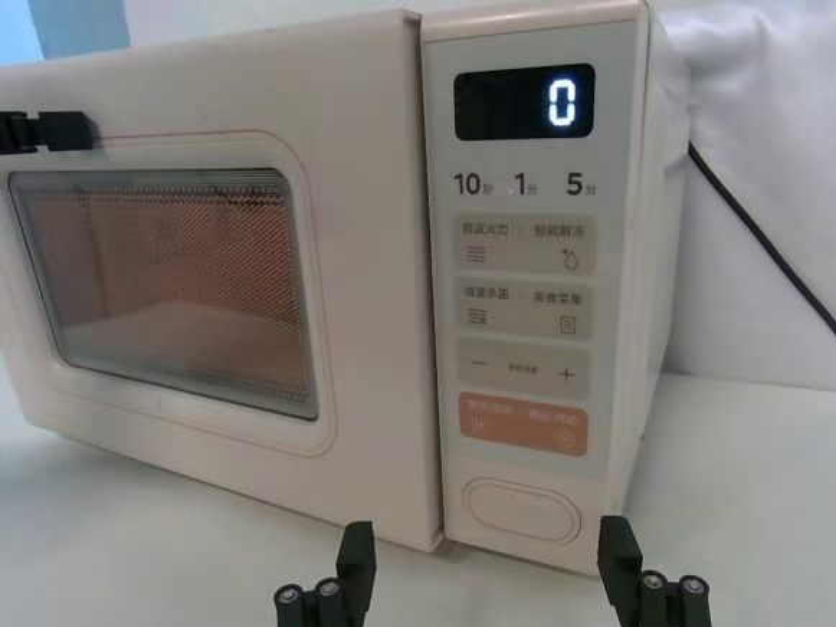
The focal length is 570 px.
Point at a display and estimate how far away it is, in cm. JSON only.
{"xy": [525, 105], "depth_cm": 20.3}
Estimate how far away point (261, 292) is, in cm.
29.2
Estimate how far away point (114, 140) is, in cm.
28.8
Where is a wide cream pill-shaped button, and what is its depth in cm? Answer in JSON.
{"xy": [523, 511], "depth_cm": 26.5}
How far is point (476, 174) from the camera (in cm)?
21.9
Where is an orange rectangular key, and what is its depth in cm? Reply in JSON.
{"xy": [525, 424], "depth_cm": 24.8}
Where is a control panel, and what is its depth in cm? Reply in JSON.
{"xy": [525, 288], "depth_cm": 22.6}
